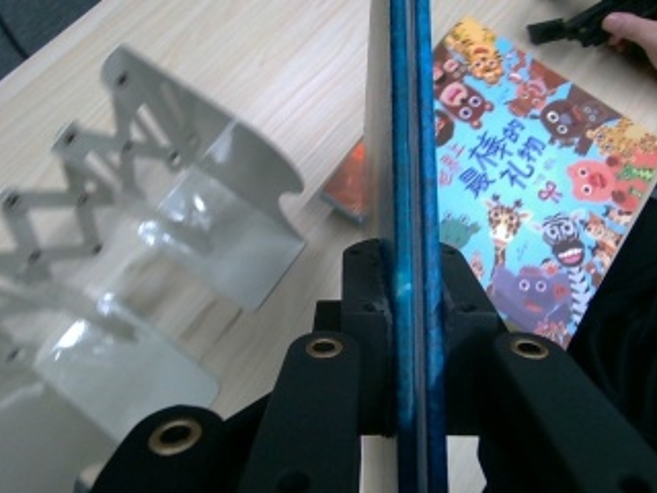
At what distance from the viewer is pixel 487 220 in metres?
0.406

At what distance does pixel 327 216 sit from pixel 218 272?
115mm

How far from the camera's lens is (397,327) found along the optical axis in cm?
7.7

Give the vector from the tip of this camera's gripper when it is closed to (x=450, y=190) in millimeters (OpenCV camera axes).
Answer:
(98, -61, 301)

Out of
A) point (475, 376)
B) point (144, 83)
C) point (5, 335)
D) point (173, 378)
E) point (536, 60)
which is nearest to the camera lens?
point (475, 376)

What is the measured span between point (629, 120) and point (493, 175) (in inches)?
6.72

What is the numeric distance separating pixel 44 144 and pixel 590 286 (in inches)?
21.04

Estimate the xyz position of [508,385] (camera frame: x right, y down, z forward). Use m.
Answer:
(0.026, 0.020, 0.063)

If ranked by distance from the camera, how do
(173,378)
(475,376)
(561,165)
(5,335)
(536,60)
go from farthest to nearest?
(536,60), (561,165), (173,378), (5,335), (475,376)

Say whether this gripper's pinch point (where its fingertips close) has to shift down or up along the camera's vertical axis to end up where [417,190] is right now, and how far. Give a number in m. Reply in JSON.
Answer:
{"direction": "up", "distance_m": 0.018}

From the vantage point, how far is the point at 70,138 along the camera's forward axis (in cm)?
29.3

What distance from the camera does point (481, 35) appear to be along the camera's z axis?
46.7 cm

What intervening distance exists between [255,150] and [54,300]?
0.222m

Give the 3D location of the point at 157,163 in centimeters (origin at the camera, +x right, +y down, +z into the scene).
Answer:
(-16.6, -8.1, 44.6)

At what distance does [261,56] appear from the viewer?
19.15 inches

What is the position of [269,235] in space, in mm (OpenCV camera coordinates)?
(-55, -11, 430)

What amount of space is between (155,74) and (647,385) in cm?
54.1

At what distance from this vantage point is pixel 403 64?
0.281 feet

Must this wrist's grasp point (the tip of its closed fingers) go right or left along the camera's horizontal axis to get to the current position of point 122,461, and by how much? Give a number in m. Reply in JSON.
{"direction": "left", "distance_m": 0.042}

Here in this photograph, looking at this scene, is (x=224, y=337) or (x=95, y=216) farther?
(x=224, y=337)

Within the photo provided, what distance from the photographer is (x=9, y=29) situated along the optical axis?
1232mm

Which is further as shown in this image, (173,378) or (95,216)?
(173,378)

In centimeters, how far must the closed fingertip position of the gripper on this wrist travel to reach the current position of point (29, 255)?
30.5

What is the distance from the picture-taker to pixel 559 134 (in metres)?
0.436

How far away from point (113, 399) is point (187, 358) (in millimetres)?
66

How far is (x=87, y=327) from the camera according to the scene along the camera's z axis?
1.316ft

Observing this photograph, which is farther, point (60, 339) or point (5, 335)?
point (60, 339)
